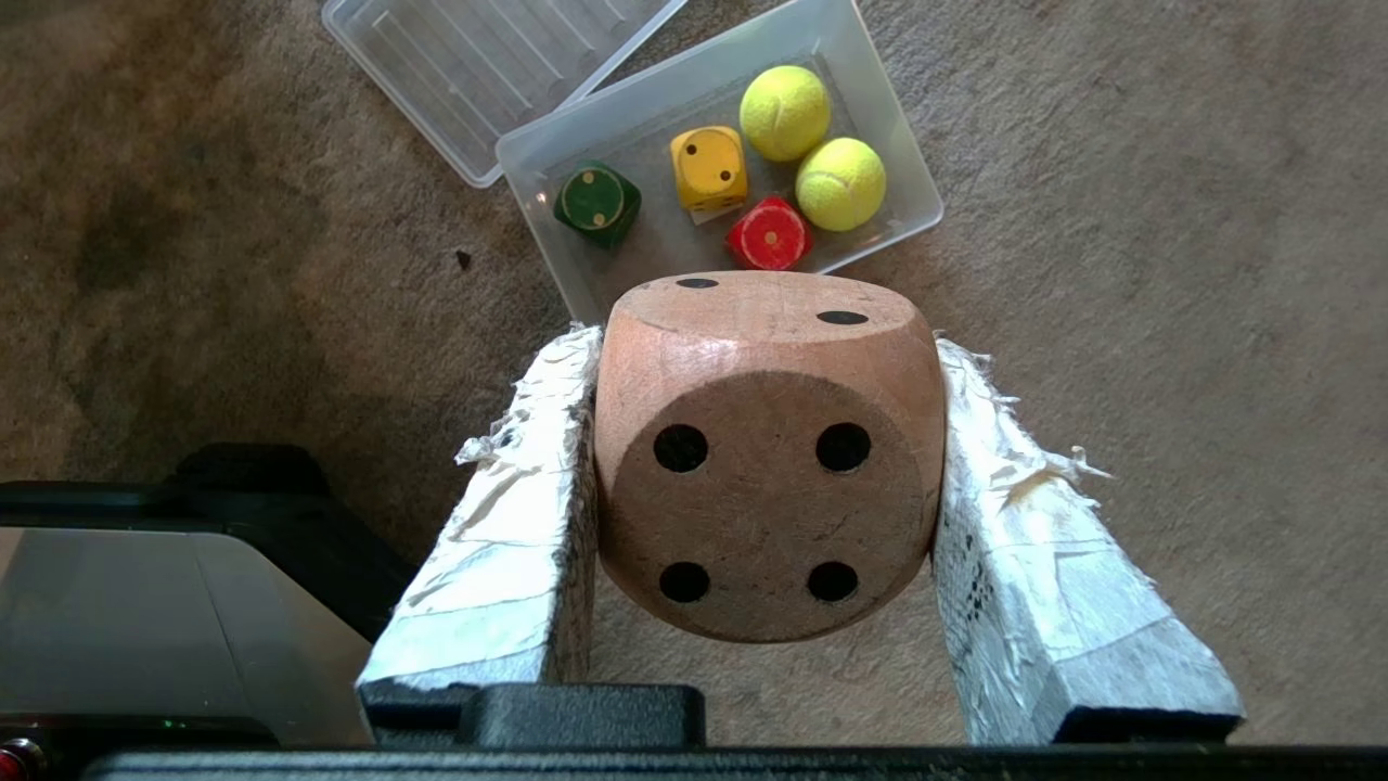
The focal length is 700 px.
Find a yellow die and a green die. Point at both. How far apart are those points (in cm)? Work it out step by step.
Yellow die: at (706, 150), depth ~ 50.2 cm
Green die: at (600, 199), depth ~ 50.6 cm
Gap in the image plane ~ 8.5 cm
Depth gap = 50.6 - 50.2 = 0.4 cm
Total distance = sqrt(gap in the image plane**2 + depth gap**2) = sqrt(8.5**2 + 0.4**2) = 8.5 cm
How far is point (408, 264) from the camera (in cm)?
56.4
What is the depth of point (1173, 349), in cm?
56.6
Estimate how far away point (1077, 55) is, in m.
0.548
